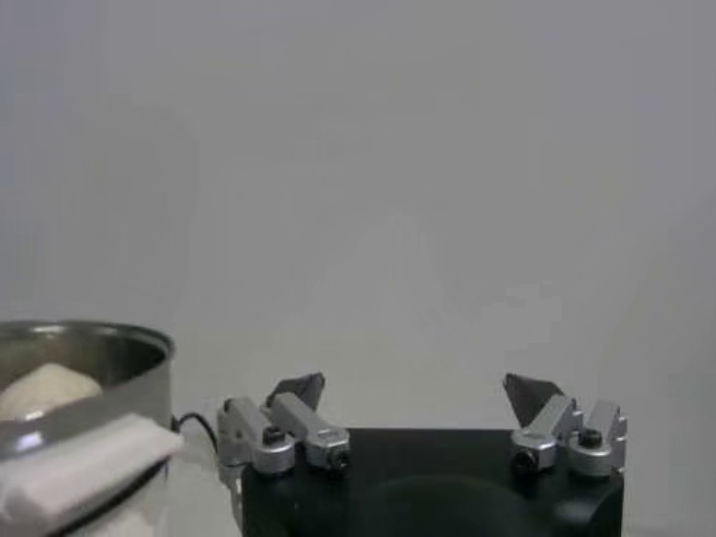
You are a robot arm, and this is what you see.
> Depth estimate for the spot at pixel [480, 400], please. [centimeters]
~51.5 cm.
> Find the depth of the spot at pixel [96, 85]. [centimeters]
~66.7 cm.
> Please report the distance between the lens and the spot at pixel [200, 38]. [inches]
~24.2 in.
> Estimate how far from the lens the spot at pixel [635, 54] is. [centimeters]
~44.1 cm.
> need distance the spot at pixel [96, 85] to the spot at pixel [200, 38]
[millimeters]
~168 mm.
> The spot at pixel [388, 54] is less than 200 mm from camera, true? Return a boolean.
False
